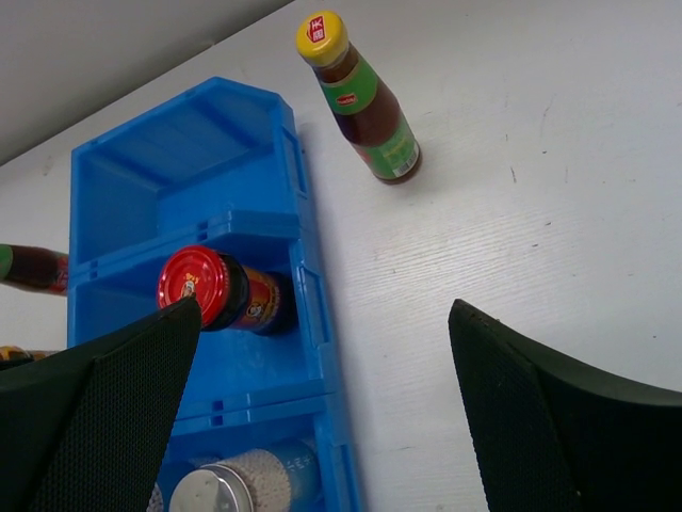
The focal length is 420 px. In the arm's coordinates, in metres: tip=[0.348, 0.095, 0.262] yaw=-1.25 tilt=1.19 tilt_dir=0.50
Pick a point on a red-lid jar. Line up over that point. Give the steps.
Red-lid jar: at (238, 298)
Where the gripper would land: (446, 348)
Offset right in the image: about -0.138 m
Offset up in the image: about 0.034 m
Image right, in the arm's axes = (cos(yaw), sin(yaw)) = (cos(-1.25), sin(-1.25)) = (0.315, -0.949)
Image up, in the arm's axes = (-sin(yaw), cos(yaw)) = (0.949, 0.315)
Move = offset right * image right + offset up * image up = -0.138 * (0.315, -0.949) + 0.034 * (0.949, 0.315) = (-0.011, 0.142) m
Goal = tip + move = (0.348, 0.095) + (-0.011, 0.142) = (0.337, 0.237) m
Distance to move = sqrt((-0.011)^2 + 0.142^2) = 0.142 m
Lined up before the move (within 0.02 m)? 0.142 >= 0.02, so no
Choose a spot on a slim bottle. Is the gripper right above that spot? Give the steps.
Slim bottle: at (366, 107)
Where the gripper would land: (446, 348)
Offset right in the image: about -0.026 m
Offset up in the image: about 0.168 m
Image right, in the arm's axes = (cos(yaw), sin(yaw)) = (cos(-1.25), sin(-1.25)) = (0.315, -0.949)
Image up, in the arm's axes = (-sin(yaw), cos(yaw)) = (0.949, 0.315)
Move = offset right * image right + offset up * image up = -0.026 * (0.315, -0.949) + 0.168 * (0.949, 0.315) = (0.151, 0.078) m
Goal = tip + move = (0.348, 0.095) + (0.151, 0.078) = (0.499, 0.173) m
Distance to move = sqrt(0.151^2 + 0.078^2) = 0.170 m
Lined up (within 0.02 m)? 0.170 >= 0.02, so no
